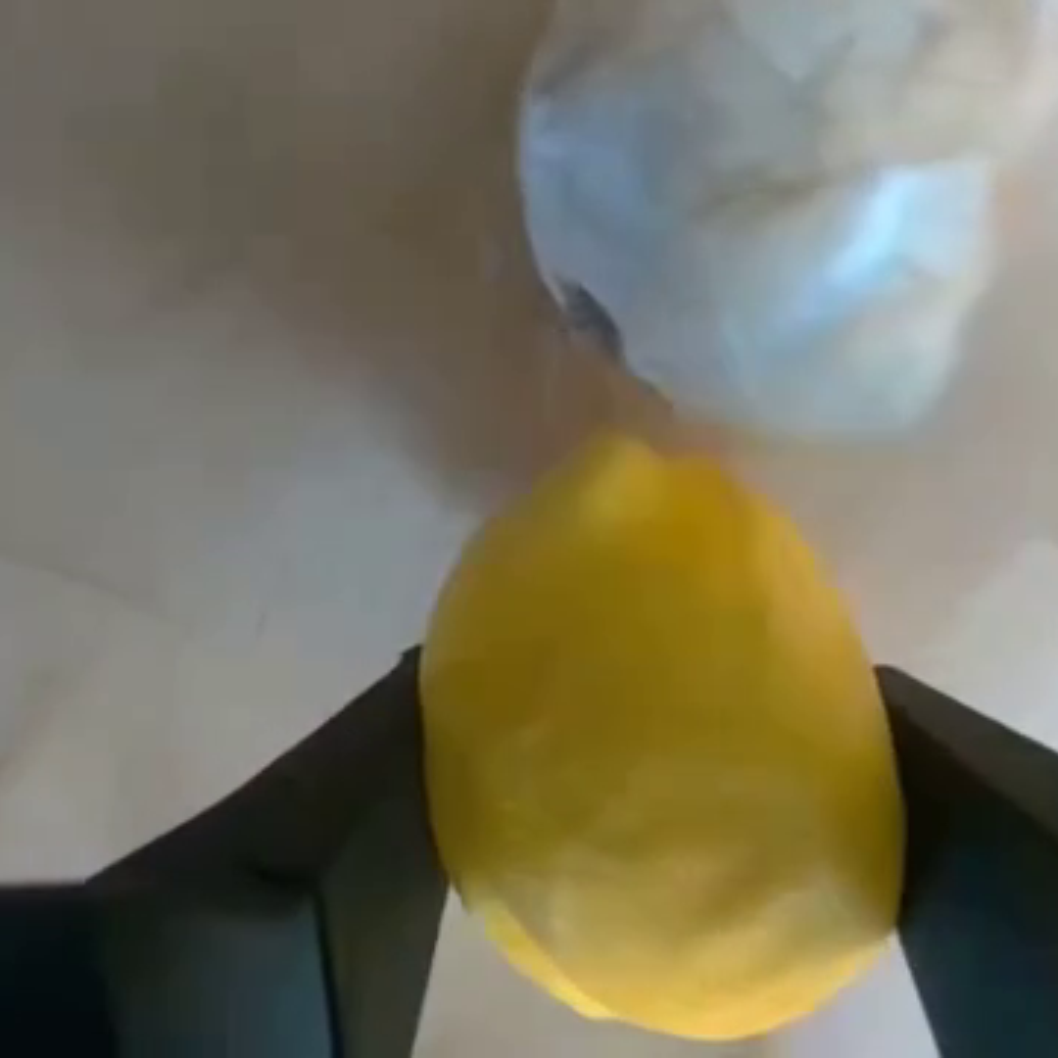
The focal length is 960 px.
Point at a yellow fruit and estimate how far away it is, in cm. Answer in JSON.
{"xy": [668, 812], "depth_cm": 8.0}
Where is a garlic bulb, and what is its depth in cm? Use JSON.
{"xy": [765, 133], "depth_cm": 8.4}
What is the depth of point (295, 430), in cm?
11.8
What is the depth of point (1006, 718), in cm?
15.4
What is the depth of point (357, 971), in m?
0.066
